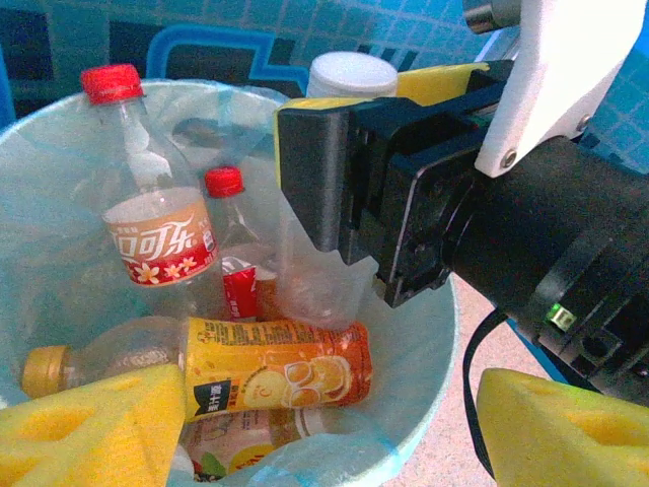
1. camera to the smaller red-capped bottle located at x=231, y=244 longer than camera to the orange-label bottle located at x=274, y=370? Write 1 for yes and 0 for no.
1
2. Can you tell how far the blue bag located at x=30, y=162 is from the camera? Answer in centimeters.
19.9 centimeters.
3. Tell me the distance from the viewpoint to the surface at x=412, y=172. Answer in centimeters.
9.9 centimeters.
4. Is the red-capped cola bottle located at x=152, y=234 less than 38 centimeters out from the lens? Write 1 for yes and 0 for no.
1
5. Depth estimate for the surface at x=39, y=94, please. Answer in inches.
12.2 inches.
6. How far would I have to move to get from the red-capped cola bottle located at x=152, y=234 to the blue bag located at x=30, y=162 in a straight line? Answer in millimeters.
70 millimeters.
